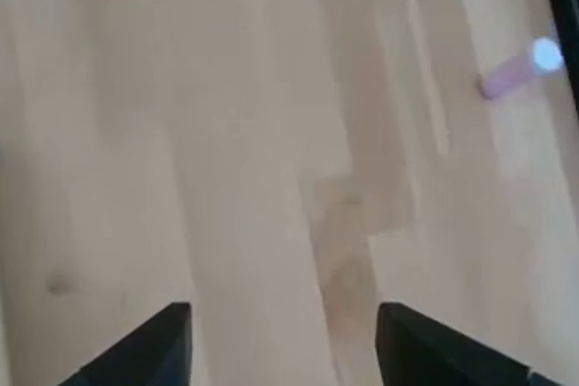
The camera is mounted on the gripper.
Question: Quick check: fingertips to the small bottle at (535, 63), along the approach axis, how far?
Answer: 33.3 cm ahead.

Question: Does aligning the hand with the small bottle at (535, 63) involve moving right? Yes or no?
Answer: Yes

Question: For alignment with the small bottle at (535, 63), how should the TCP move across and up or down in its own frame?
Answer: Move 22.5 cm to the right and 4.2 cm up.

